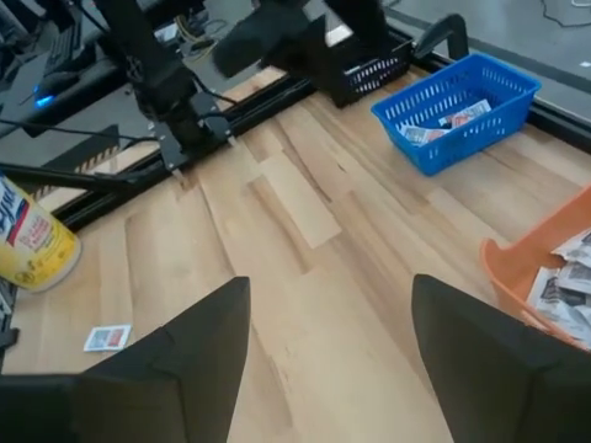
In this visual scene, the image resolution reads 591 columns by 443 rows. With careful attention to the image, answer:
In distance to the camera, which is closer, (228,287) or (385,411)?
(228,287)

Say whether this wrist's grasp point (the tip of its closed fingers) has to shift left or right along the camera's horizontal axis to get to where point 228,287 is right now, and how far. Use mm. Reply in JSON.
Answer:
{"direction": "left", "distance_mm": 27}

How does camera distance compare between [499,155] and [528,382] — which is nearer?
[528,382]

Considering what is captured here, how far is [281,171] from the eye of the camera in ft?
1.883

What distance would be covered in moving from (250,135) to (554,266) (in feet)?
1.581

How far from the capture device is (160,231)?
58.6cm

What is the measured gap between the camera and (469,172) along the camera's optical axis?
448 millimetres

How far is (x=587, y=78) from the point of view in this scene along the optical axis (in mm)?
1662

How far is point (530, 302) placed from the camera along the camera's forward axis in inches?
12.90

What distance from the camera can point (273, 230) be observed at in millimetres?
502

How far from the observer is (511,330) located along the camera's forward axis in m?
0.072

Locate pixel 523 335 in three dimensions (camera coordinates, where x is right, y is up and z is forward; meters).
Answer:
(0.041, -0.020, 0.070)

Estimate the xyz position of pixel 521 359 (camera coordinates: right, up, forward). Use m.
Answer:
(0.036, -0.022, 0.063)

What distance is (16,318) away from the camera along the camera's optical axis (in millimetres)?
577

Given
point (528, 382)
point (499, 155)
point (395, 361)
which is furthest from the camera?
point (499, 155)

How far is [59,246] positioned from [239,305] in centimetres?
60.4

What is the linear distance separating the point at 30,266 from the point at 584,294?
25.65 inches

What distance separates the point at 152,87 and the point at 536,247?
510 mm

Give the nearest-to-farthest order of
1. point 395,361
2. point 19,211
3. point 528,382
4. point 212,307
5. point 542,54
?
point 528,382 < point 212,307 < point 395,361 < point 19,211 < point 542,54

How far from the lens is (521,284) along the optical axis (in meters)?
0.338

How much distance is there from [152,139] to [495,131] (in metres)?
0.608

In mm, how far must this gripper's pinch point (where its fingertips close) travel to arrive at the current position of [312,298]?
312

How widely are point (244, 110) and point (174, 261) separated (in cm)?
31.0

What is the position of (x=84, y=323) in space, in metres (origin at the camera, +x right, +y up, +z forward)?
(-0.275, -0.132, 0.516)

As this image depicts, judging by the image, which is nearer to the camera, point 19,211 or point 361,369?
point 361,369

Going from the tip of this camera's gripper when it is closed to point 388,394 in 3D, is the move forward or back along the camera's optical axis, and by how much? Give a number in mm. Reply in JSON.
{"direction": "forward", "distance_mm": 217}

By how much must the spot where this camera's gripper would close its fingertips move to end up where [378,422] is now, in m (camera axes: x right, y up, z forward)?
(0.055, -0.141, 0.206)
